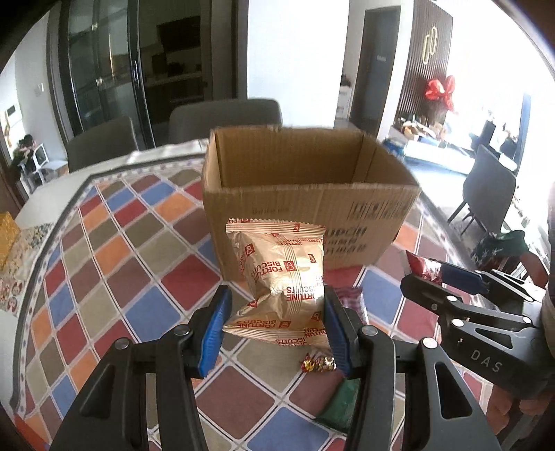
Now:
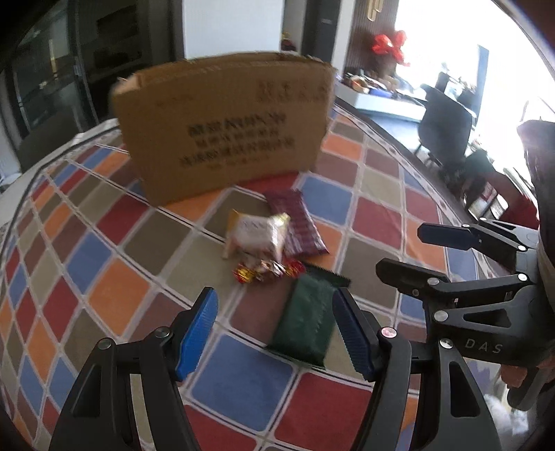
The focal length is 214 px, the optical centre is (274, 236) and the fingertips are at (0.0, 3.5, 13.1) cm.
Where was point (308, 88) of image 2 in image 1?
[393, 208]
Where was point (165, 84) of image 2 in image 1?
[264, 195]
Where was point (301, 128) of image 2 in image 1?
[376, 237]
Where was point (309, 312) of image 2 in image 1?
[351, 398]
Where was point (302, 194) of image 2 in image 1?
[362, 291]
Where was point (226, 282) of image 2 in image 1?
[291, 367]
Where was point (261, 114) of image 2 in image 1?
[347, 228]
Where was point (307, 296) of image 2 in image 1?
[353, 386]
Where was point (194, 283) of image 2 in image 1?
[262, 362]
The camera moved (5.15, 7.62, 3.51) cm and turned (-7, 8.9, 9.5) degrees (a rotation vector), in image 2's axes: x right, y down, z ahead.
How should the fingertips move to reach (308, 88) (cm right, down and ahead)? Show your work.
Match in image 1: (393, 208)
Lens distortion: too large to triangulate
Depth by eye ≈ 17.9 cm
Right of the camera ≈ 3.5 cm
Down from the camera ≈ -15.1 cm
From the fingertips = (right, down, depth) - fingertips = (3.5, -15.1, 17.9) - (0.0, 3.5, 13.1) = (3.5, -18.6, 4.8) cm
Between the fingers? no
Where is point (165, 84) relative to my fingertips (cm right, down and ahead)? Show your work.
Match in image 1: (264, 195)
Lens distortion: too large to triangulate
Depth by eye ≈ 12.7 cm
Right of the camera ≈ -9.1 cm
Down from the camera ≈ -12.6 cm
From the fingertips = (right, down, depth) - fingertips = (-9.1, -12.6, 12.7) - (0.0, 3.5, 13.1) = (-9.1, -16.1, -0.4) cm
Between the fingers? no
